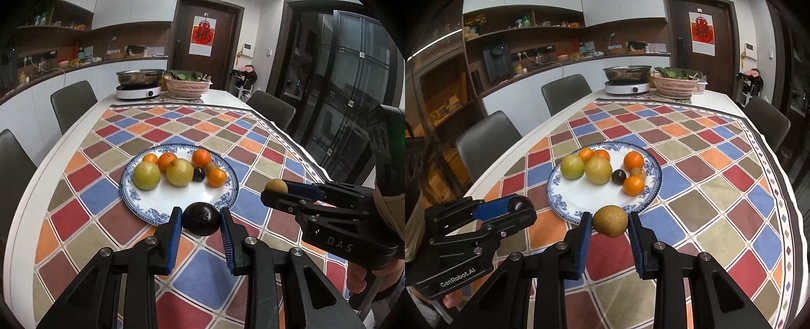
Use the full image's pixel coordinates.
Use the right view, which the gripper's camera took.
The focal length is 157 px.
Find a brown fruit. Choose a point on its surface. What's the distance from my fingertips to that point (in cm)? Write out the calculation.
Where the fingertips would meet: at (611, 217), depth: about 12.9 cm
Brown fruit: at (610, 220), depth: about 10.7 cm
Forward = object depth - fingertip depth = 10.7 - 12.9 = -2.2 cm
Right of the fingertips: about -0.1 cm
Down from the fingertips: about -0.4 cm
Total distance = sqrt(forward^2 + right^2 + down^2) = sqrt((-2.2)^2 + (-0.1)^2 + (-0.4)^2) = 2.2 cm
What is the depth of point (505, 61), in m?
0.879
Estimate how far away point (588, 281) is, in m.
0.164
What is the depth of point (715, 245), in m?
0.168
